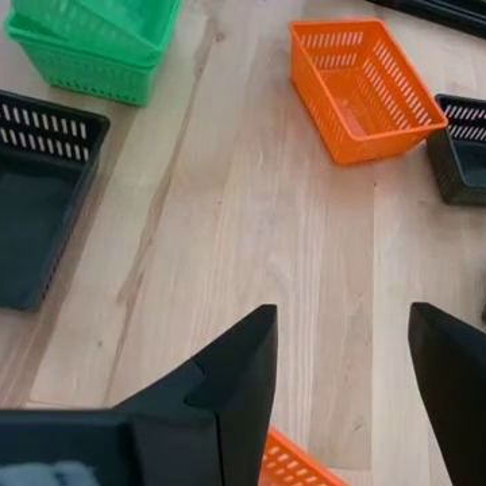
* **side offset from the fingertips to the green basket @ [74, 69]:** 7.8 inches to the left
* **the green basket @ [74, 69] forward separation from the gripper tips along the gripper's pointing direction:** 11.5 inches
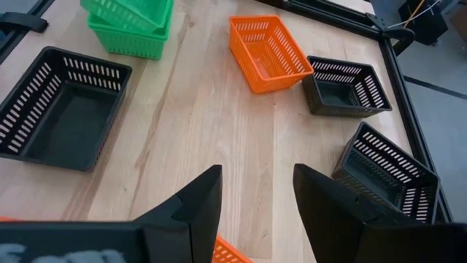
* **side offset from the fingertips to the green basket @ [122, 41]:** 7.1 inches to the left
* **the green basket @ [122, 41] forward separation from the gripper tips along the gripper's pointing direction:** 11.3 inches
